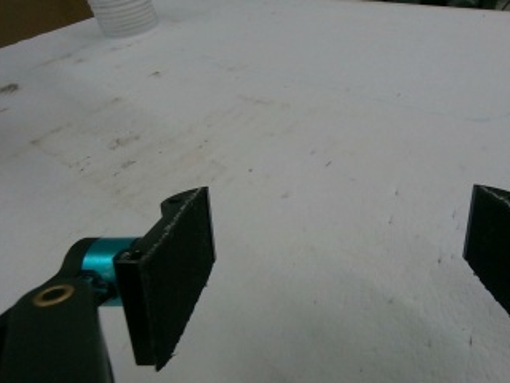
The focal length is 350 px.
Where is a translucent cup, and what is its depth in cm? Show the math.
Pixel: (125, 16)
Edge pixels: (98, 19), (156, 19)
Size in the image = 156 - 98 = 58 px
Real size ≈ 6.7 cm
Depth = focal length · real size / size in the image = 350 · 6.7 / 58 = 40.4 cm
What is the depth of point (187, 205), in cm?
8.6
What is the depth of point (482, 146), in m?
0.191
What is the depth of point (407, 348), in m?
0.117
